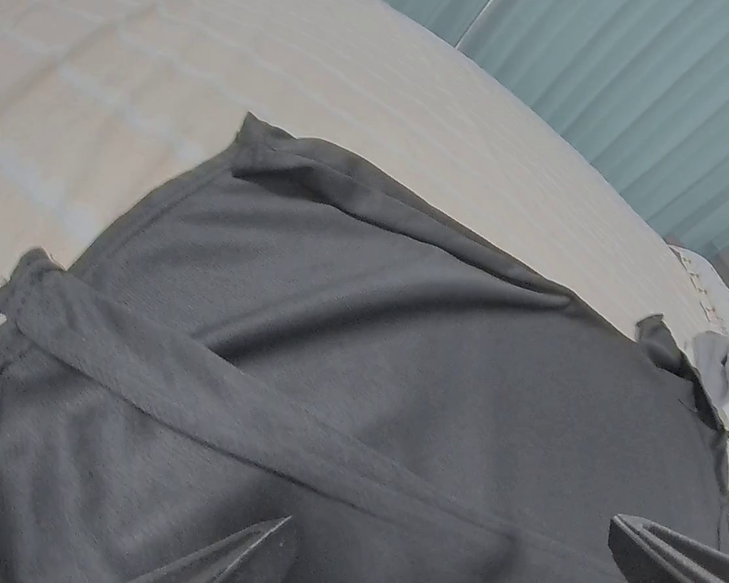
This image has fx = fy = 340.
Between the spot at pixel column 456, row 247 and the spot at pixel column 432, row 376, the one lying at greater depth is the spot at pixel column 456, row 247.
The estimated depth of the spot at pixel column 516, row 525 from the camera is 12.4 cm.
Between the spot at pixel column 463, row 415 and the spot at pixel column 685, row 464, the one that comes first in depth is the spot at pixel column 463, row 415.
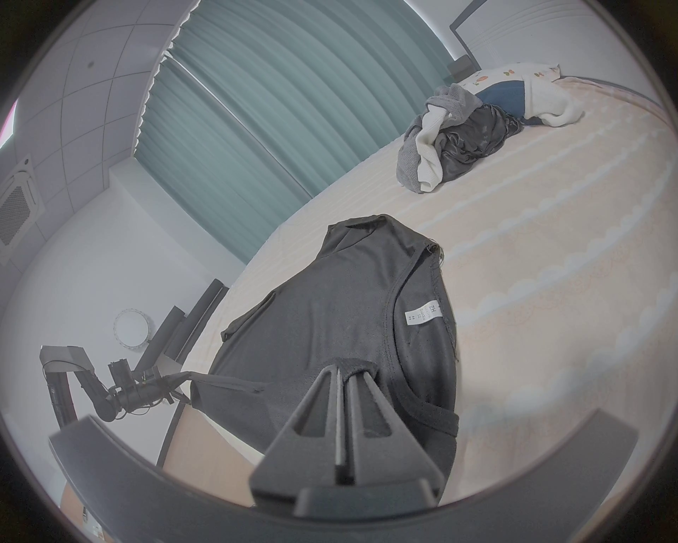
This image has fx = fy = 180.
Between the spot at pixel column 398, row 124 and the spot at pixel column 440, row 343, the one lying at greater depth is the spot at pixel column 398, row 124.
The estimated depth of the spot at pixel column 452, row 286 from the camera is 15.7 cm.
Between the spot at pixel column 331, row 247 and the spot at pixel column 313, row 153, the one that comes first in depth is the spot at pixel column 331, row 247.
